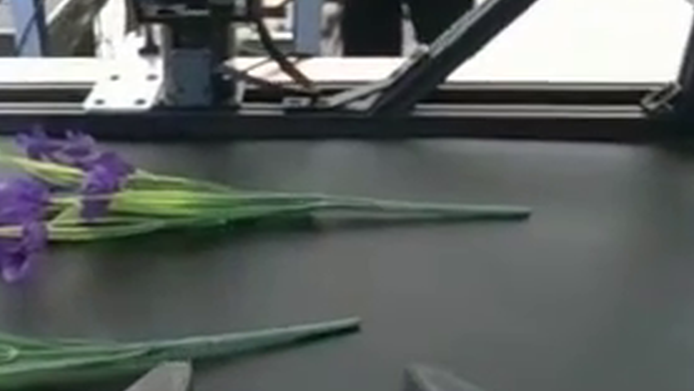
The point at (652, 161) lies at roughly 58.4 cm from the camera.
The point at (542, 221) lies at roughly 50.8 cm from the camera.
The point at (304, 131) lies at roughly 60.9 cm from the camera.
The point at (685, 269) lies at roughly 46.4 cm from the camera.
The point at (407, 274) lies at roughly 45.1 cm from the camera.
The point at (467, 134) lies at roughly 61.4 cm from the camera.
